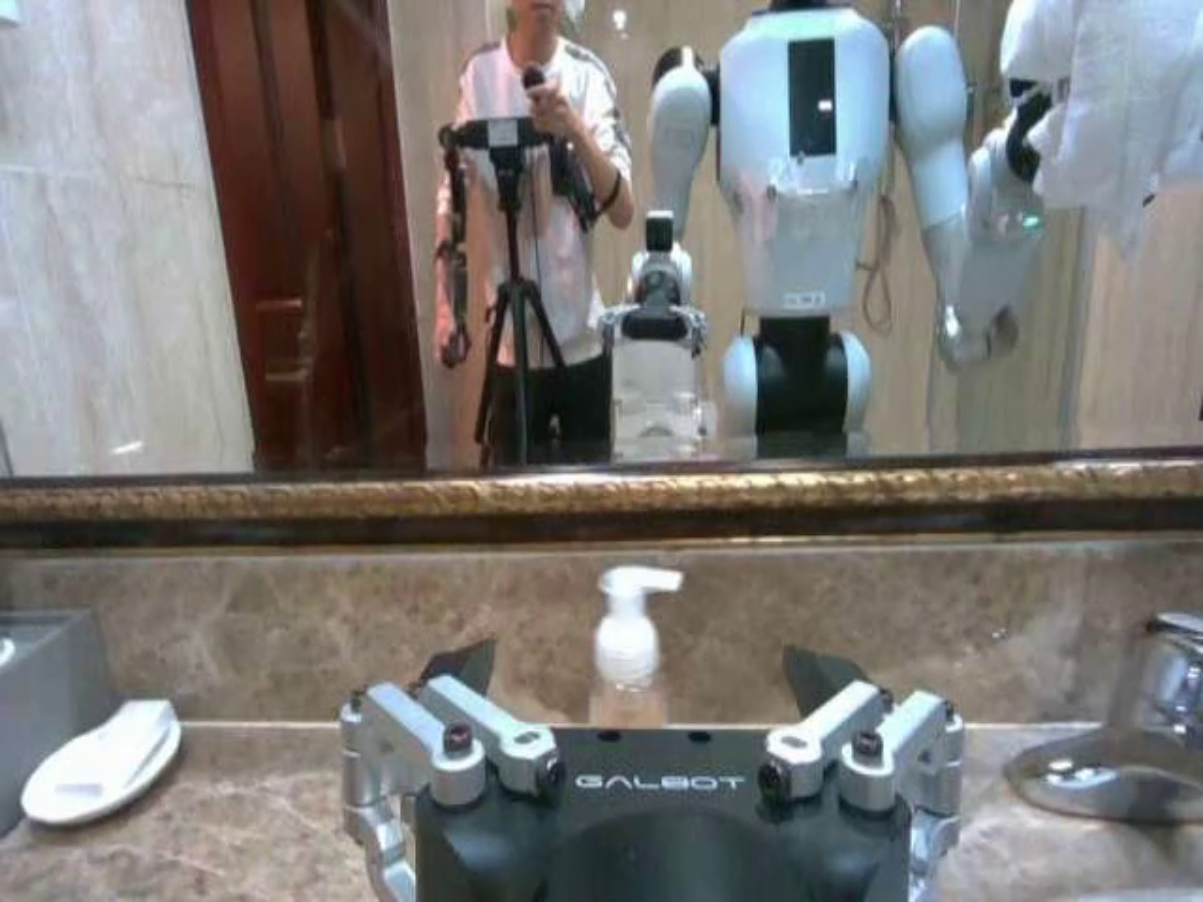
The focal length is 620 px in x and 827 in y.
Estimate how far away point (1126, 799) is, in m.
0.413
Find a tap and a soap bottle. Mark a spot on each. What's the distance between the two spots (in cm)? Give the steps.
Tap: at (1134, 769), depth ≈ 40.2 cm
Soap bottle: at (628, 699), depth ≈ 39.6 cm
Offset in the image plane ≈ 33.0 cm
Depth offset = 40.2 - 39.6 = 0.6 cm
Total distance = sqrt(offset in the image plane^2 + depth offset^2) = sqrt(33.0^2 + 0.6^2) = 33.0 cm
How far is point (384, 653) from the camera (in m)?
0.532
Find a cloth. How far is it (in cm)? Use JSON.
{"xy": [553, 245], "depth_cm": 149.1}
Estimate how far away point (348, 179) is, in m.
1.696
